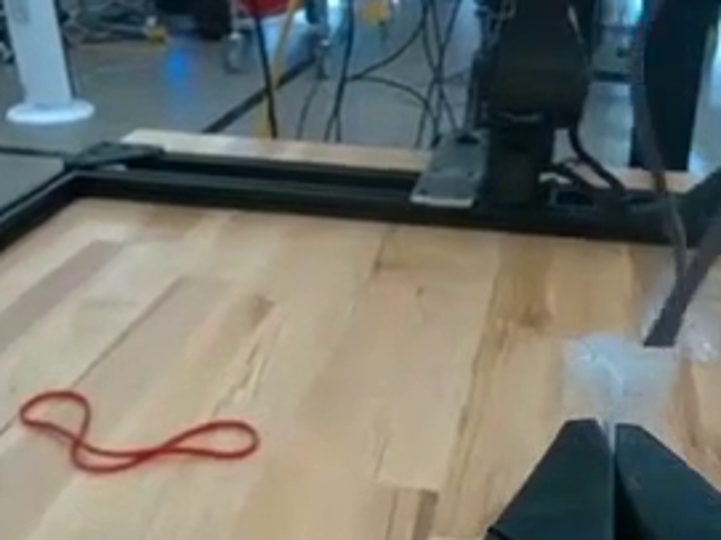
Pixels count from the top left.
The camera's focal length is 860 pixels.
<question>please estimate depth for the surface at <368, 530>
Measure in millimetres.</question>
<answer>398 millimetres.</answer>
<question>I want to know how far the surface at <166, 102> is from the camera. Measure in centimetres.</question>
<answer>381.9 centimetres.</answer>
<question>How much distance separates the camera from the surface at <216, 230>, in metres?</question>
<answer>0.718 metres.</answer>
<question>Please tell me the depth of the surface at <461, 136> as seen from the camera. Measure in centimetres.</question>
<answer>83.1 centimetres.</answer>
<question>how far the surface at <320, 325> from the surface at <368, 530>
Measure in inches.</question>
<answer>7.7 inches.</answer>
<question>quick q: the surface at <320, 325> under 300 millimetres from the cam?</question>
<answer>No.</answer>
